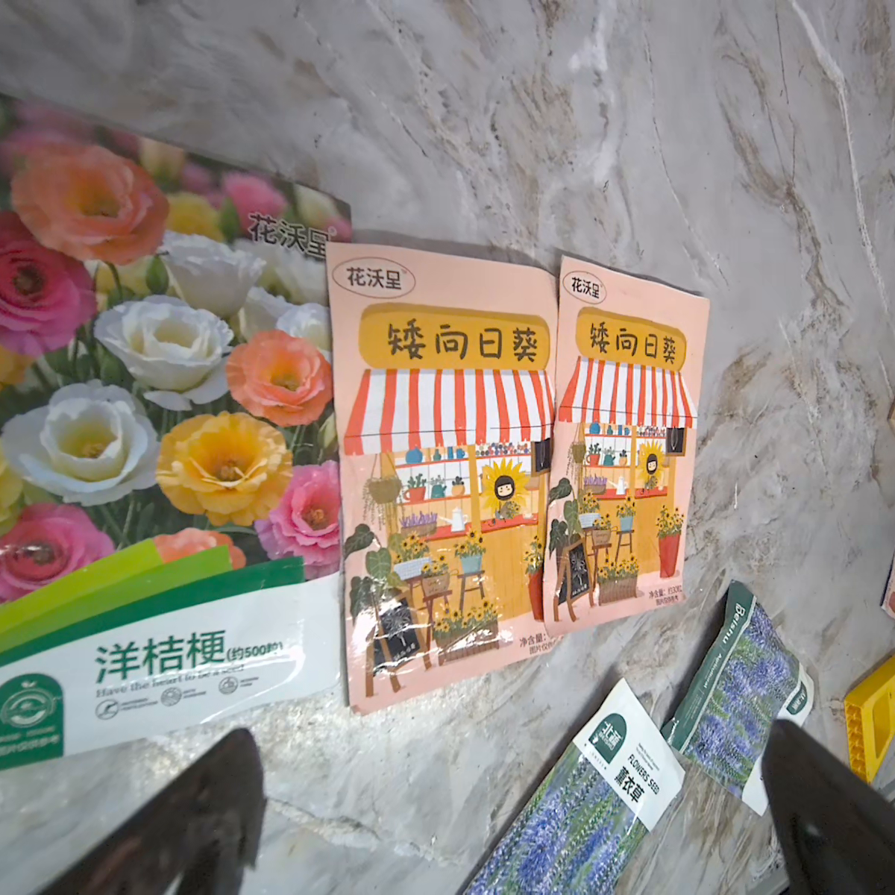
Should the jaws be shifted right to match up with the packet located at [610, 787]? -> Yes
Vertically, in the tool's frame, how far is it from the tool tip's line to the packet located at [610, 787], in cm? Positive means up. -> -20.3
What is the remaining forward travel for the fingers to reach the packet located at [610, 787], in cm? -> 12.1
